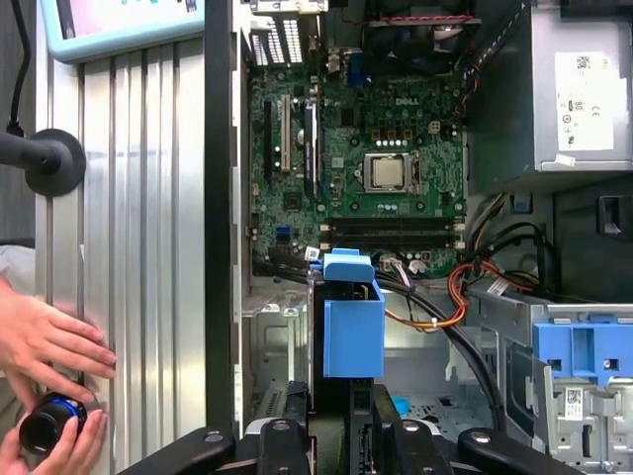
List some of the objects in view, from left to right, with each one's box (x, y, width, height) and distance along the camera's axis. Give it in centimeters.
1. black round stand: [0, 129, 86, 68]; 45.9 cm
2. light blue tablet: [41, 0, 164, 63]; 45.3 cm
3. green motherboard: [250, 69, 215, 208]; 44.7 cm
4. blue plastic drive bracket: [322, 249, 63, 129]; 12.6 cm
5. black cooling fan: [362, 0, 119, 75]; 33.0 cm
6. silver computer processor: [363, 153, 48, 40]; 44.4 cm
7. blue plastic drive bracket: [533, 322, 100, 66]; 28.8 cm

